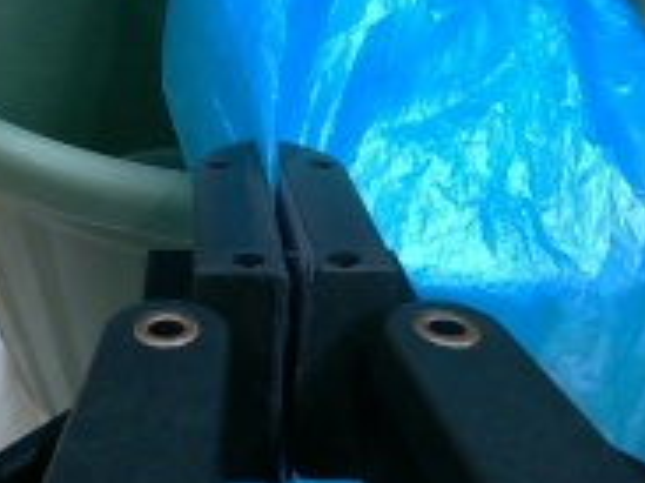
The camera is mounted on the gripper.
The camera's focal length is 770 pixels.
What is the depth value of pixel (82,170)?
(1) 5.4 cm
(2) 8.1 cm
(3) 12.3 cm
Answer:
3
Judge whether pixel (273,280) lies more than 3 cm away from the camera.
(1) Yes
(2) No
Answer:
1
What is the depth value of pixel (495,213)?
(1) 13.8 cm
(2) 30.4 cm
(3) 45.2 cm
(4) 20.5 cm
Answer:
1
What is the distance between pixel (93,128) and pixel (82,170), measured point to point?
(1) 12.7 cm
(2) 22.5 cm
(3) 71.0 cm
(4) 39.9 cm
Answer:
2
